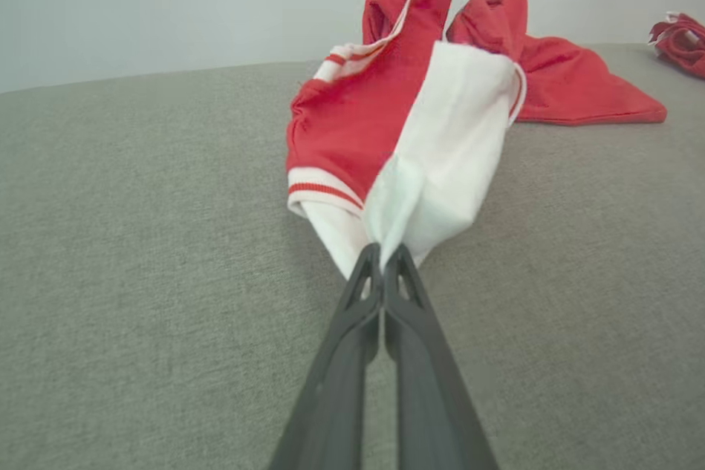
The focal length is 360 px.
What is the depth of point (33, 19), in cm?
41.7
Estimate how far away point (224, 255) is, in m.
0.187
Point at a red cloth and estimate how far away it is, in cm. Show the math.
Location: (576, 96)
Edge pixels: (467, 3), (601, 122)
Span in the image = sqrt((601 - 467)**2 + (122 - 3)**2) = 179 px
Physical span ~ 15.4 cm
Distance from the camera = focal length * physical span / span in the image = 360 * 15.4 / 179 = 31.0 cm
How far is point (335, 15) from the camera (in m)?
0.537
